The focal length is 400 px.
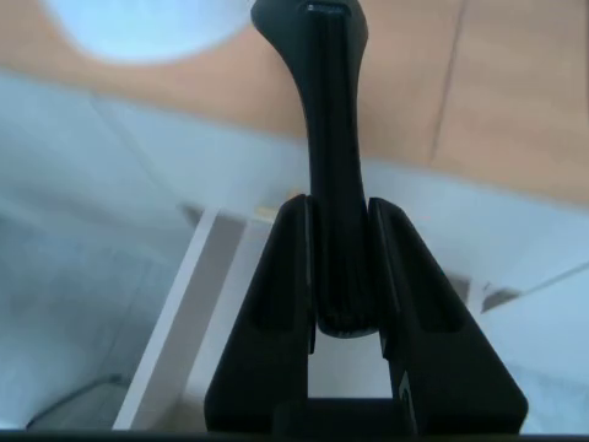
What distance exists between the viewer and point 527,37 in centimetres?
28.9

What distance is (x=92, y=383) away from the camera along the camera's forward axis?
1.011 m

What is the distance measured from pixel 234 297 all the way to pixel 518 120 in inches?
18.60

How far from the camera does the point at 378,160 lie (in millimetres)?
265

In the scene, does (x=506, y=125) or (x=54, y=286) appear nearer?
(x=506, y=125)

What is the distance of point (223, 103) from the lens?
0.891ft

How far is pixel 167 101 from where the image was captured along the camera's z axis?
27.8cm

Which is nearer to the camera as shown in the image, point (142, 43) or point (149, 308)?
point (142, 43)

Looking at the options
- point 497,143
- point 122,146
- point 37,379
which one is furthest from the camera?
point 37,379

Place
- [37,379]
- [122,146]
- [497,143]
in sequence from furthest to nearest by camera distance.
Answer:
[37,379] > [122,146] > [497,143]

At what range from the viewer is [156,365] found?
454 mm

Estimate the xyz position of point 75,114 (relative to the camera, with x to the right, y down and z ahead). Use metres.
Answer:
(-0.191, -0.093, 0.355)

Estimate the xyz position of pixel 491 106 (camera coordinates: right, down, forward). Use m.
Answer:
(0.133, -0.078, 0.264)

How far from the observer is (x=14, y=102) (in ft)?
1.189

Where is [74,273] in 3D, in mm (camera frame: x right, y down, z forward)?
(-601, 143, 1116)

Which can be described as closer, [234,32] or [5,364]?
[234,32]

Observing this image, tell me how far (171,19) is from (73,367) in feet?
3.441

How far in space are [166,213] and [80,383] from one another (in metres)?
0.705

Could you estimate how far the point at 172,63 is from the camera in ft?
0.930

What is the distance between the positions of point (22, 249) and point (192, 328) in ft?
2.904

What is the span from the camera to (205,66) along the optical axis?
28.2 centimetres

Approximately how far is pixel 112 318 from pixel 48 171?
638 mm

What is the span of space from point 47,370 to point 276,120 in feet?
3.538
